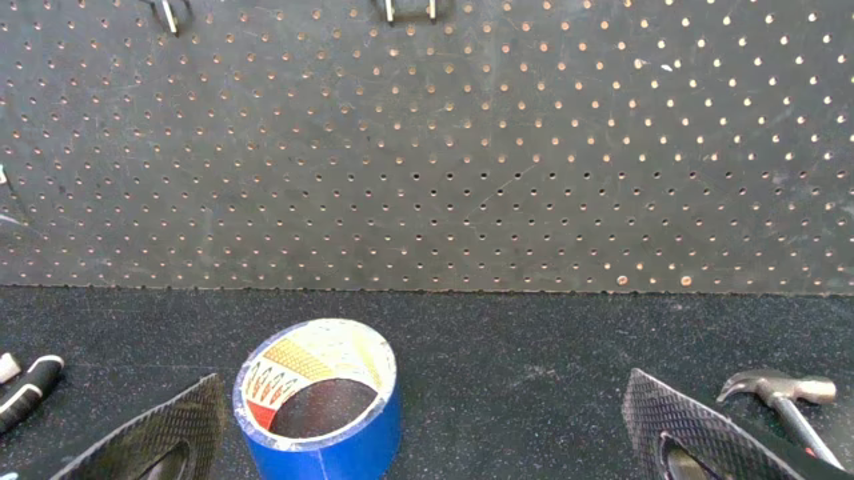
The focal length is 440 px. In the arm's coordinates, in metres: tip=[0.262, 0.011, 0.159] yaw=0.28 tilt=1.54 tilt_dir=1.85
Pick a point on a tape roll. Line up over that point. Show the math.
Tape roll: at (322, 459)
Spot straight below the gripper: below the picture
Gap right in the picture ≈ -0.053 m
Gap up in the picture ≈ 0.055 m
Picture right, in the arm's axes = (cos(yaw), sin(yaw)) = (cos(0.28), sin(0.28)) = (0.961, 0.276)
Picture up, in the arm's axes = (-sin(yaw), cos(yaw)) = (-0.276, 0.961)
Move = gap right × picture right + gap up × picture up = -0.053 × (0.961, 0.276) + 0.055 × (-0.276, 0.961) = (-0.066, 0.038) m
New position = tip + move = (0.262, 0.011) + (-0.066, 0.038) = (0.196, 0.049) m
Distance to move = √((-0.066)² + 0.038²) = 0.076 m
Lined up already (within 0.02 m)? 0.076 ≥ 0.02, so no
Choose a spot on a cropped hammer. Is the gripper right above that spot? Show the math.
Cropped hammer: at (781, 391)
Spot straight below the gripper: below the picture
Gap right in the picture ≈ 0.211 m
Gap up in the picture ≈ 0.116 m
Picture right, in the arm's axes = (cos(yaw), sin(yaw)) = (cos(0.28), sin(0.28)) = (0.961, 0.276)
Picture up, in the arm's axes = (-sin(yaw), cos(yaw)) = (-0.276, 0.961)
Move = gap right × picture right + gap up × picture up = 0.211 × (0.961, 0.276) + 0.116 × (-0.276, 0.961) = (0.171, 0.170) m
New position = tip + move = (0.262, 0.011) + (0.171, 0.170) = (0.433, 0.181) m
Distance to move = √(0.171² + 0.170²) = 0.241 m
Lined up (within 0.02 m)? 0.241 ≥ 0.02, so no
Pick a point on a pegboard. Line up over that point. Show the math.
Pegboard: at (427, 160)
Spot straight below the gripper: below the picture
Gap right in the picture ≈ -0.003 m
Gap up in the picture ≈ 0.246 m
Picture right, in the arm's axes = (cos(yaw), sin(yaw)) = (cos(0.28), sin(0.28)) = (0.961, 0.276)
Picture up, in the arm's axes = (-sin(yaw), cos(yaw)) = (-0.276, 0.961)
Move = gap right × picture right + gap up × picture up = -0.003 × (0.961, 0.276) + 0.246 × (-0.276, 0.961) = (-0.071, 0.236) m
New position = tip + move = (0.262, 0.011) + (-0.071, 0.236) = (0.191, 0.247) m
Distance to move = √((-0.071)² + 0.236²) = 0.246 m
Lined up already (within 0.02 m)? 0.246 ≥ 0.02, so no
